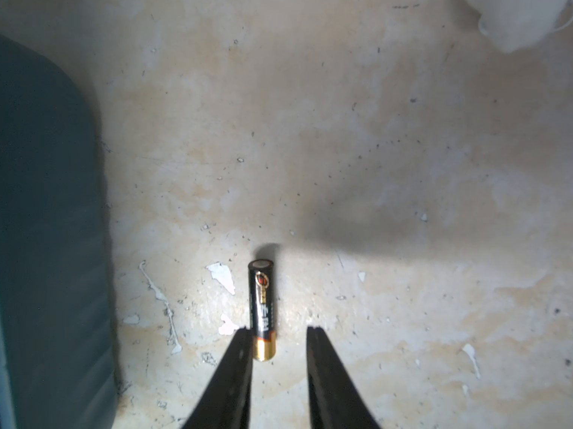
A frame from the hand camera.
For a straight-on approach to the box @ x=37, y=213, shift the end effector 91 mm left and 42 mm up.
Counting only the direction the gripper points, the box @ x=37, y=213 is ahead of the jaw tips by 19 mm.
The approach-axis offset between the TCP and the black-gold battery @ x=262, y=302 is 33 mm.
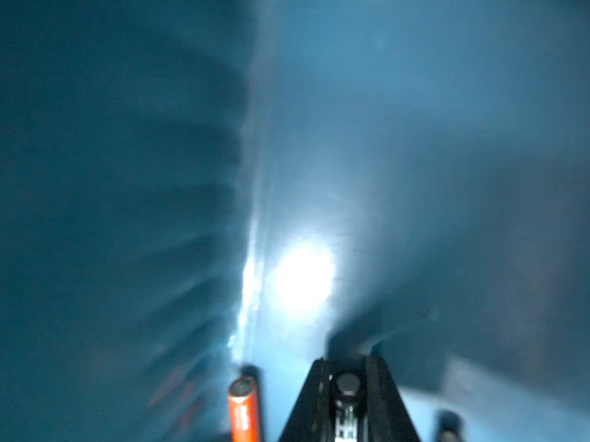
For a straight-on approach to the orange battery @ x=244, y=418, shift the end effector 37 mm left and 12 mm down.
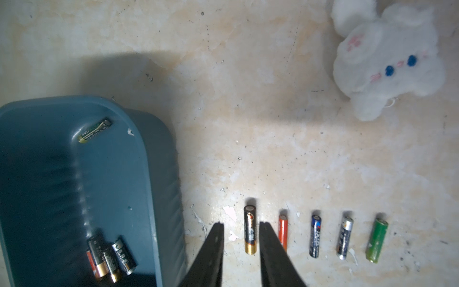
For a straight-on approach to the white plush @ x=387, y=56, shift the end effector 111 mm right and 87 mm up.
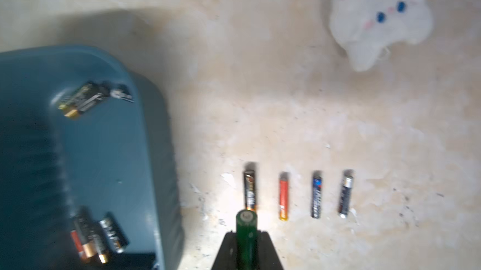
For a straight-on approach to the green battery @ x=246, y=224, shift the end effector 1 mm left and 22 mm up.
